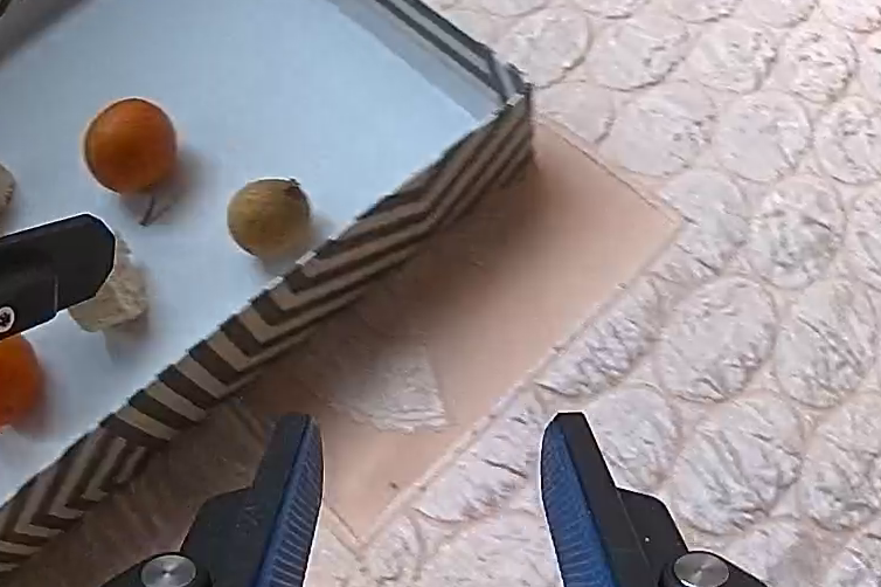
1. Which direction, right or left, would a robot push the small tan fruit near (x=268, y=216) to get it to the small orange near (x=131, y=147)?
left
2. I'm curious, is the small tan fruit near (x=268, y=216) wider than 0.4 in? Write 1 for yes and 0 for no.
1
